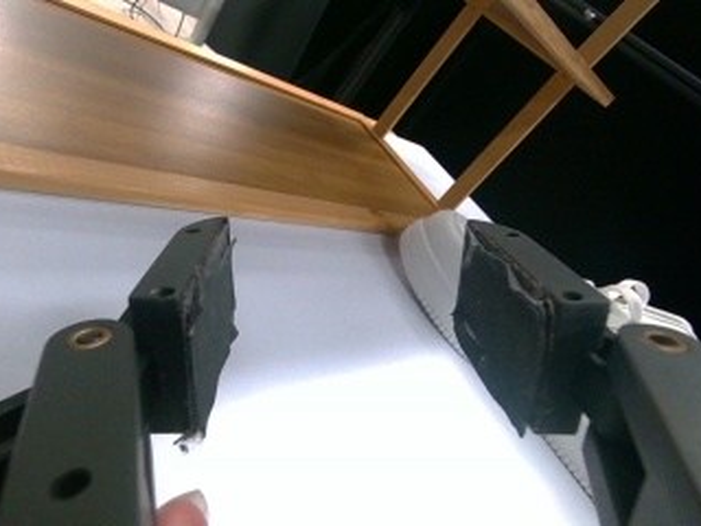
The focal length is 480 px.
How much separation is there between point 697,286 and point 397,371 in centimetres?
106.2

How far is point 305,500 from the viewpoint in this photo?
0.18m

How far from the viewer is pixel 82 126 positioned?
0.25 meters

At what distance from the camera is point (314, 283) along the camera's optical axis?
292 mm

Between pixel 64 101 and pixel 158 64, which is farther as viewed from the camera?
pixel 158 64

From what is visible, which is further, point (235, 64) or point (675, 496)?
point (235, 64)

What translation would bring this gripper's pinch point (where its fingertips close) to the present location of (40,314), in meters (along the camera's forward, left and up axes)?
(0.059, 0.111, -0.024)

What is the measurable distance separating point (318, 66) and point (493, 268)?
6.479 ft

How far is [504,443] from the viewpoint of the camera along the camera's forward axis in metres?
0.30

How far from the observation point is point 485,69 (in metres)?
1.45

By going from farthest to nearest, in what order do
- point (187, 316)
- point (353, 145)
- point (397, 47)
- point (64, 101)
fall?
point (397, 47), point (353, 145), point (64, 101), point (187, 316)

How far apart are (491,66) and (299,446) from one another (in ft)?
4.82

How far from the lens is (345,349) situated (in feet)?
0.88

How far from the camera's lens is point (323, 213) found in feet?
1.14

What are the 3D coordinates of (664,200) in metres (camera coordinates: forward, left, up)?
(1.101, -0.697, 0.139)

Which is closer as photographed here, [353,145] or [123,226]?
[123,226]

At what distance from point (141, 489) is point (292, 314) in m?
0.21

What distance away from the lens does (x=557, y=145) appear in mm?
1230

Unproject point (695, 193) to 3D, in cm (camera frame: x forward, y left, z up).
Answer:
(107.1, -74.1, 14.9)

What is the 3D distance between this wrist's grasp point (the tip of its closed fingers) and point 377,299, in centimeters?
22.3

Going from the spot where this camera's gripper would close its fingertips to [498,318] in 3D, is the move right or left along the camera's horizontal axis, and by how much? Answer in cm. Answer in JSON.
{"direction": "right", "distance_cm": 3.2}

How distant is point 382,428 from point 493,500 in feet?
0.25

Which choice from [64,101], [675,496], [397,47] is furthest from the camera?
[397,47]

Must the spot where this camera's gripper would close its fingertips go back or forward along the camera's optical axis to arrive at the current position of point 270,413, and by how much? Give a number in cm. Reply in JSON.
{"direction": "forward", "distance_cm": 9.5}

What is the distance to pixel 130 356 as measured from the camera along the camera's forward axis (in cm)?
6.6

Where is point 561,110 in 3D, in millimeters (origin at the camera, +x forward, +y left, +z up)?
(1227, -528, 382)

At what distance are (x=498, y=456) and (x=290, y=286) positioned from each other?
0.16 meters
